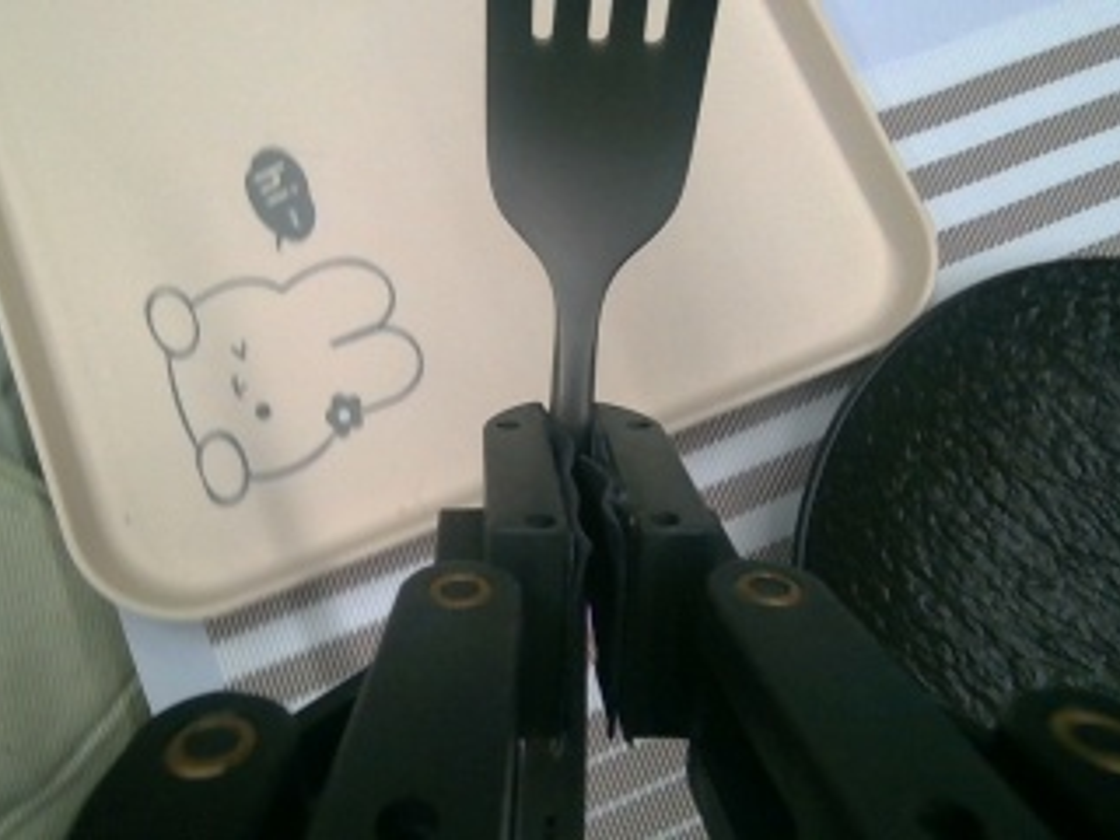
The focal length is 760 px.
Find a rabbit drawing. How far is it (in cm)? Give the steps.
Pixel: (274, 376)
Endpoints: (175, 403), (392, 325)
Size in the image = √((392 − 175)² + (403 − 325)²) = 231 px
Real size ≈ 6.8 cm
Depth = focal length × real size / size in the image = 760 × 6.8 / 231 = 22.4 cm
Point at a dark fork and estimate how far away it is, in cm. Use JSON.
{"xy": [596, 159], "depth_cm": 9.4}
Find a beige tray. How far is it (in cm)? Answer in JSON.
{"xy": [110, 106], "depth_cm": 23.8}
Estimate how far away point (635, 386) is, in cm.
23.1
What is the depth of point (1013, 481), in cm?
22.2
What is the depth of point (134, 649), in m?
0.210
